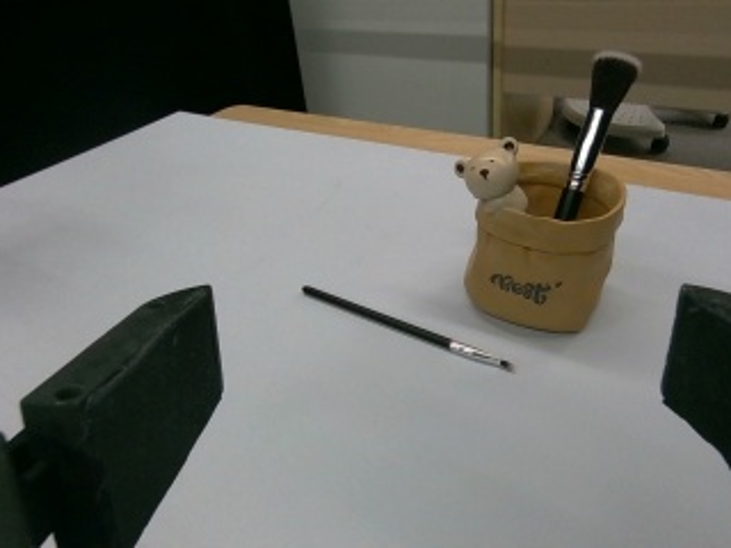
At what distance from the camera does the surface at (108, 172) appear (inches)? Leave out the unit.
22.3
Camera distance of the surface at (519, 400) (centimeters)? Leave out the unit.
24.6
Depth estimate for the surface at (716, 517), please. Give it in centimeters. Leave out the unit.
18.8
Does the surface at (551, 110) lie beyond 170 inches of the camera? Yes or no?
no
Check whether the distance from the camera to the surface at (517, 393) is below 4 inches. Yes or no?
no
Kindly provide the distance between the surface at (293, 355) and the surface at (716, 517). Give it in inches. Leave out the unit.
8.6
